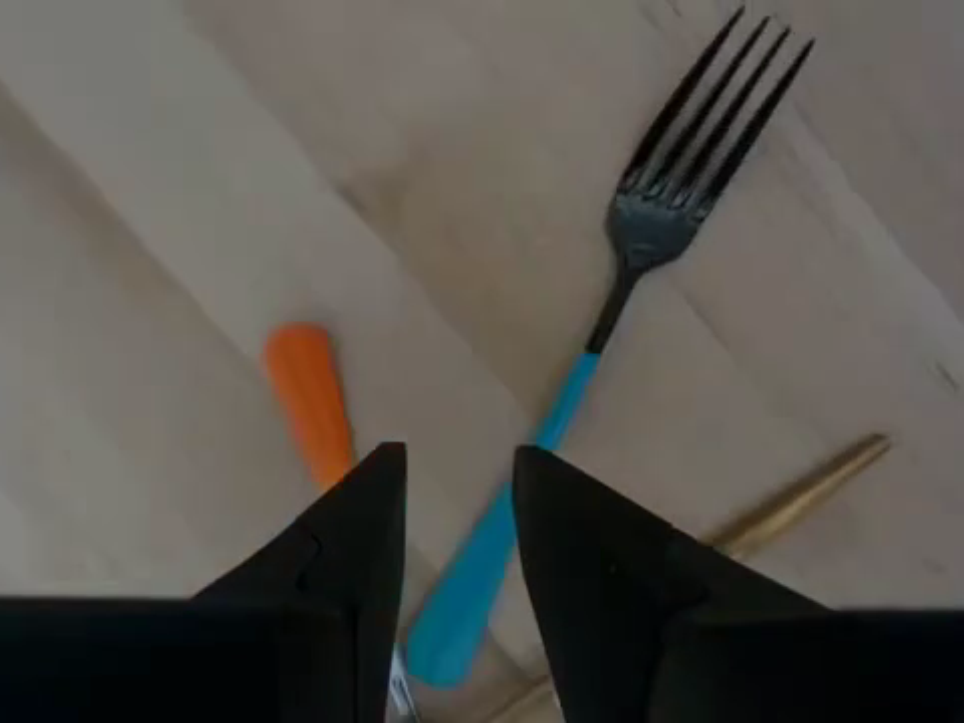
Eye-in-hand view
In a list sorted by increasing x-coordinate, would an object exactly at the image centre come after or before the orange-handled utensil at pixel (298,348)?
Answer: after
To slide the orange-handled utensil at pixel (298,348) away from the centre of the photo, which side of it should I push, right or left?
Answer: right
